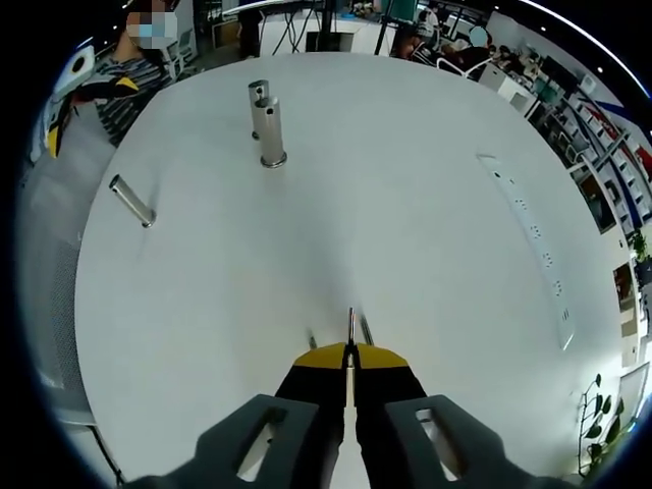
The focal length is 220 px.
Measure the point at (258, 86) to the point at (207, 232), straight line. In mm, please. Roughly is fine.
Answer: about 140 mm
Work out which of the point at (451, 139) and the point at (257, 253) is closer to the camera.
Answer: the point at (257, 253)
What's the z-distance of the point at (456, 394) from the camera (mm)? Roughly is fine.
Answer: about 121 mm
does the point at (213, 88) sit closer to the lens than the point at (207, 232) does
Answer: no
